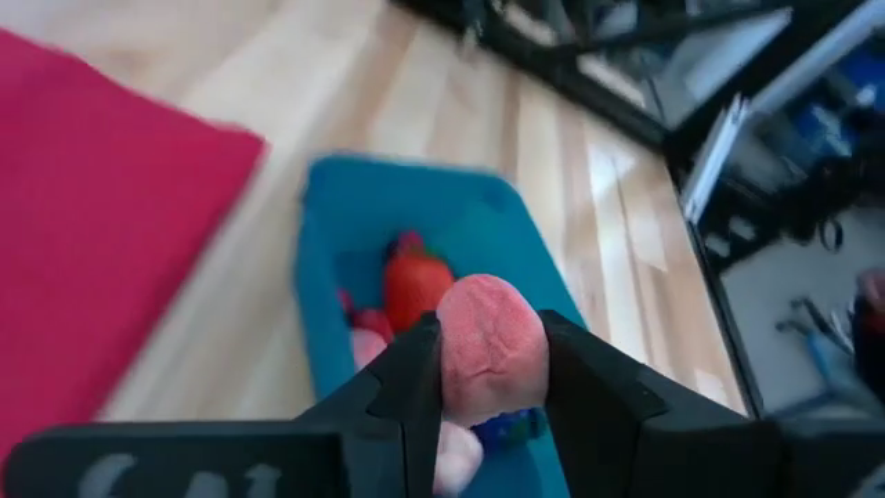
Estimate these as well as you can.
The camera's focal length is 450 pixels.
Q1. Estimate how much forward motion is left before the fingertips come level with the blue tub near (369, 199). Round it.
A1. about 14 cm

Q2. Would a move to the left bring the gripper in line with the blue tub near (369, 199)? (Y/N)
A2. Y

